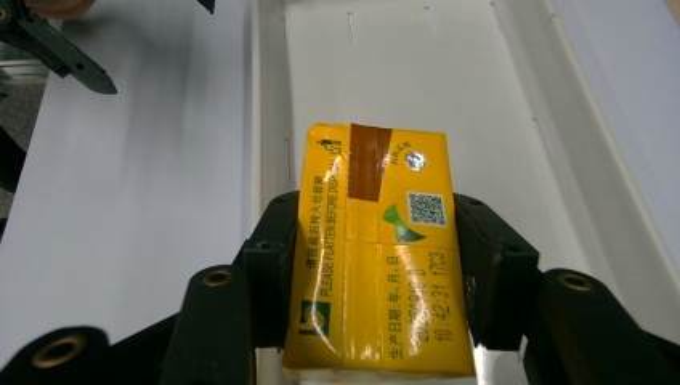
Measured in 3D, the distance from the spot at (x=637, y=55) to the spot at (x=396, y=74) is 19.1 centimeters.
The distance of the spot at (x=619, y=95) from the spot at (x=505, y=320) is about 27.1 centimeters.
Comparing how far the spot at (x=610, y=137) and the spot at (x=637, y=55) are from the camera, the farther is the spot at (x=637, y=55).
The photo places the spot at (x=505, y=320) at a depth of 7.3 centimeters.
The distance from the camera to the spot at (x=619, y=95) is 25.7 centimeters.
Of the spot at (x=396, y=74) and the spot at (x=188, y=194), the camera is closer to the spot at (x=188, y=194).
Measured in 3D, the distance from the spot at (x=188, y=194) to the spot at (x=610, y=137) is 25.7 centimeters.
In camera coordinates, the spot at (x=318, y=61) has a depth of 27.1 centimeters.
